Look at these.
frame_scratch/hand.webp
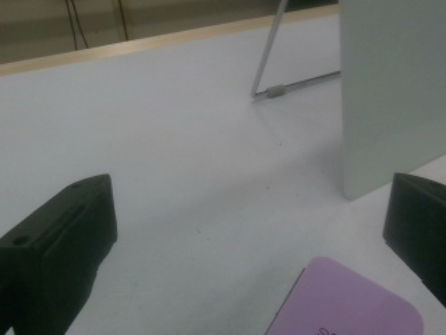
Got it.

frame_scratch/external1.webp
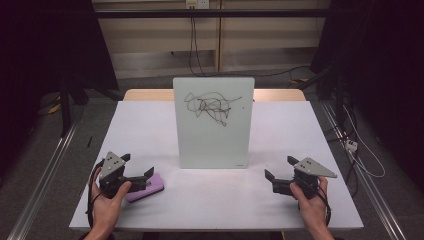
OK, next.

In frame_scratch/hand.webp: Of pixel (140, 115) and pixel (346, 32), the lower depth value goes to pixel (346, 32).
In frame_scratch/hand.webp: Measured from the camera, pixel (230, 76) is 350 mm away.
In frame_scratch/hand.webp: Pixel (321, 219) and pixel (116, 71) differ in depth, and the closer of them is pixel (321, 219).
